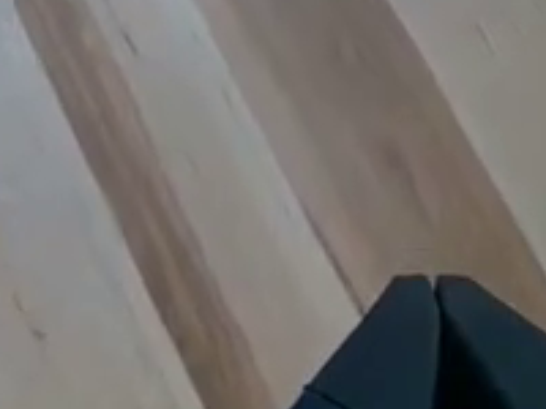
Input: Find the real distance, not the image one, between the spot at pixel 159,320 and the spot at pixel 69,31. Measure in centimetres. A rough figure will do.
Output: 8
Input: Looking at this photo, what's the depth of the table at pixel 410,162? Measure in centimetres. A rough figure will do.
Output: 21
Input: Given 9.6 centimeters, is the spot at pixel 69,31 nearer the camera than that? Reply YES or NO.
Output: NO
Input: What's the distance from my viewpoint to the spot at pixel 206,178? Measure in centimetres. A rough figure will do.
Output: 23
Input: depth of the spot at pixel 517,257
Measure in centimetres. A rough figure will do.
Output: 21
